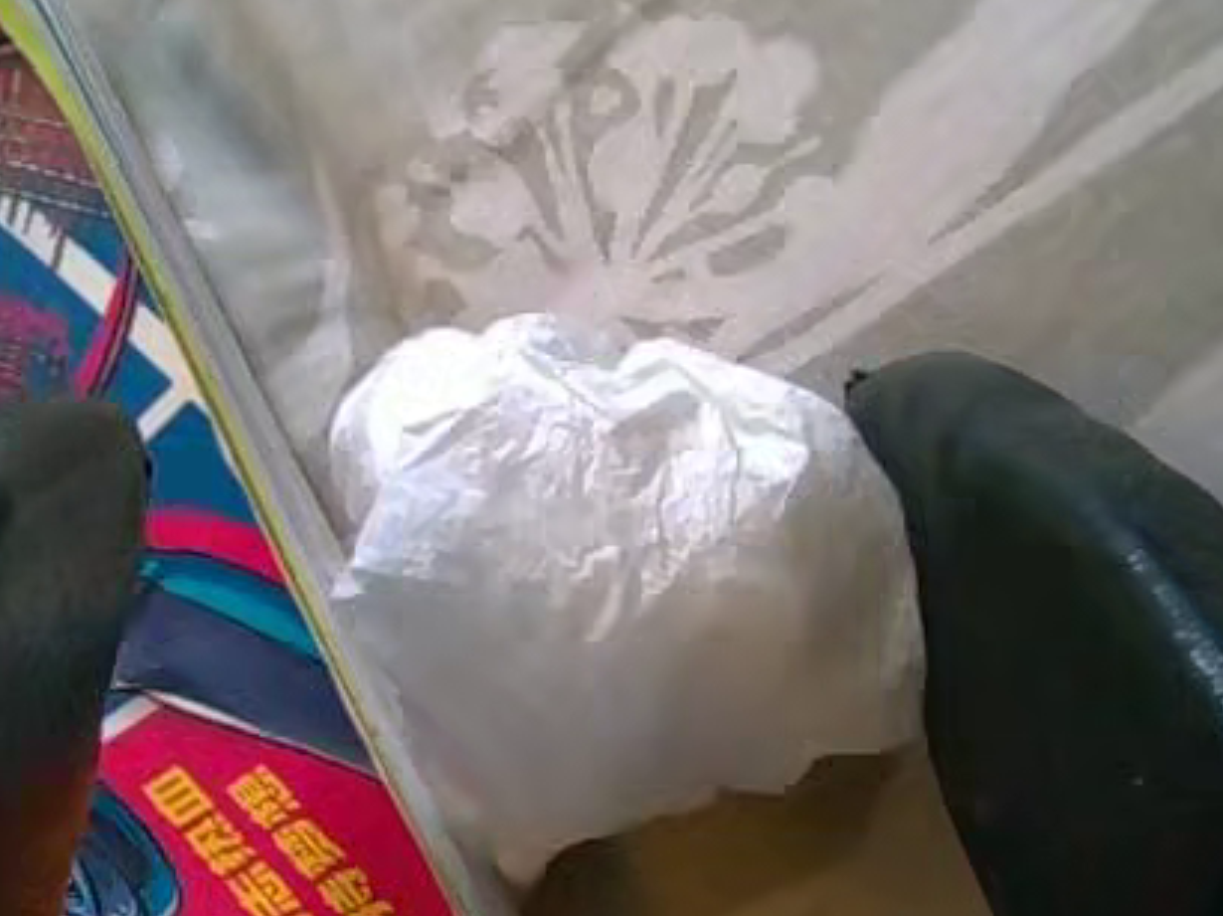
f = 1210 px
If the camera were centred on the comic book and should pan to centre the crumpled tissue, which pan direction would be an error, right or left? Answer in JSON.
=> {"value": "left"}
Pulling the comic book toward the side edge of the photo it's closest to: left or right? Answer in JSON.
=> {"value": "left"}
